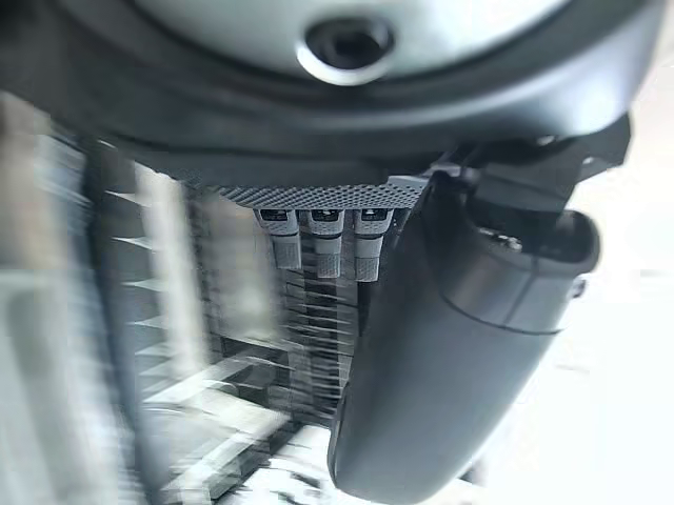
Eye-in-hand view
less depth (the spot at pixel (x=395, y=266) vs the spot at pixel (x=421, y=77)): the spot at pixel (x=421, y=77)
the spot at pixel (x=495, y=262) camera depth: 5.6 cm
dist the spot at pixel (x=482, y=441) to the spot at pixel (x=421, y=77): 8.4 cm
